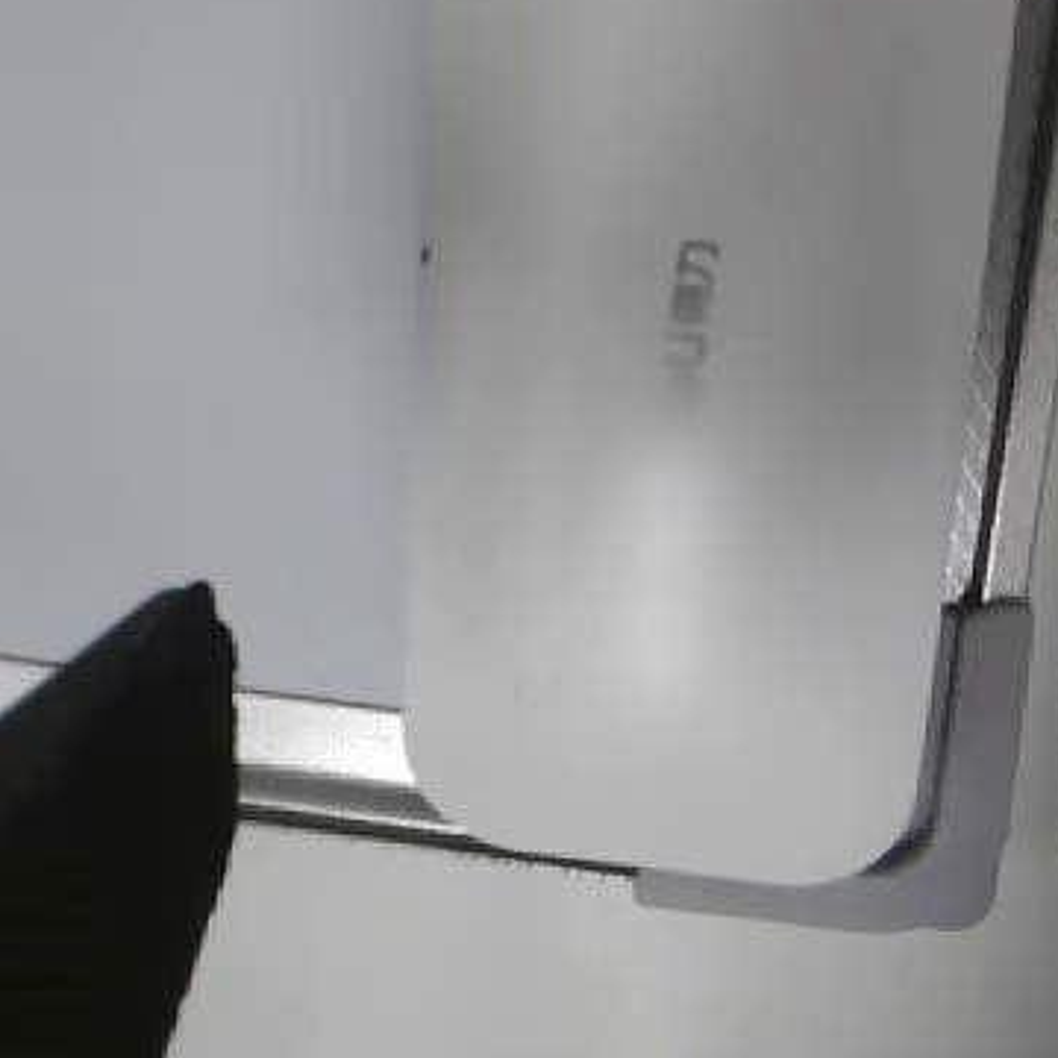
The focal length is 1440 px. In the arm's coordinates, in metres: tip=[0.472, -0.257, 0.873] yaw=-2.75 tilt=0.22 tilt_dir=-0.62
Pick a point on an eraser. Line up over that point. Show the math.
Eraser: pixel (697, 280)
Going straight down, the gripper lands at: (689, 486)
Offset right in the image ≈ 0.000 m
Offset up in the image ≈ 0.025 m
Image right, in the arm's axes = (cos(yaw), sin(yaw)) = (cos(-2.75), sin(-2.75)) = (-0.924, -0.382)
Image up, in the arm's axes = (-sin(yaw), cos(yaw)) = (0.382, -0.924)
Move = offset right × image right + offset up × image up = 0.000 × (-0.924, -0.382) + 0.025 × (0.382, -0.924) = (0.010, -0.023) m
Target = tip + move = (0.472, -0.257) + (0.010, -0.023) = (0.482, -0.280) m
Length of the move = √(0.010² + (-0.023)²) = 0.025 m
Lined up before moving (within 0.02 m)? 0.025 ≥ 0.02, so no
